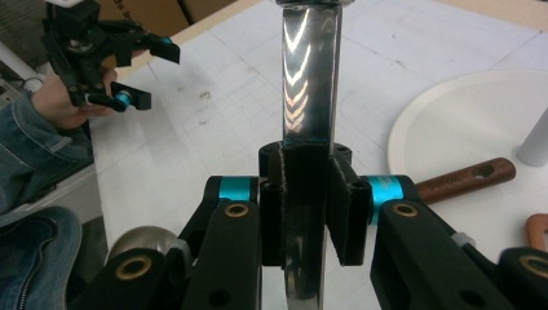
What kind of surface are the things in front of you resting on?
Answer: A white tabletop with marks on it
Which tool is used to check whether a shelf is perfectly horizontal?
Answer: A spirit level
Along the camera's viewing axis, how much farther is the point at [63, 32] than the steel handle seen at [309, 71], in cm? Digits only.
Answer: 20.0
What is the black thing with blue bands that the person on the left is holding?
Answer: It looks like a hand-held gripper.
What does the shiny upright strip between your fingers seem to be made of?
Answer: It seems to be made of polished metal.
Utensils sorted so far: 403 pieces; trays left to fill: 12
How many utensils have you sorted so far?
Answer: 403 pieces
